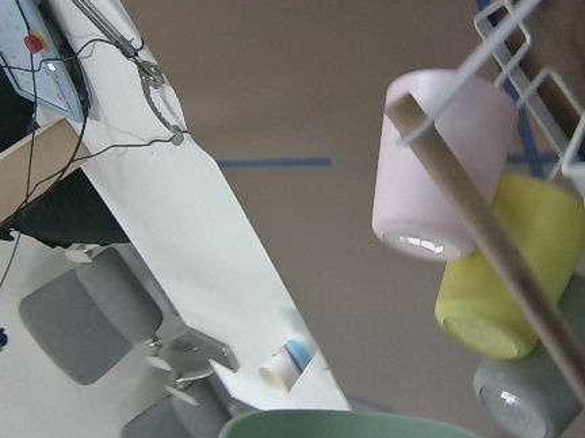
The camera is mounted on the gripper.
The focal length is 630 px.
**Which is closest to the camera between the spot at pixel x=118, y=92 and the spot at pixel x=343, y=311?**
The spot at pixel x=343, y=311.

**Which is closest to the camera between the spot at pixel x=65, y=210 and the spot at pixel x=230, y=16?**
The spot at pixel x=230, y=16.

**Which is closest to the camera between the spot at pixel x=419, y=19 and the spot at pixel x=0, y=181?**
The spot at pixel x=419, y=19.

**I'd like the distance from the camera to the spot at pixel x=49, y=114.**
1.303 metres.

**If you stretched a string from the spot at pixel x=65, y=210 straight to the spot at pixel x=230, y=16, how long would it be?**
1.088 metres.

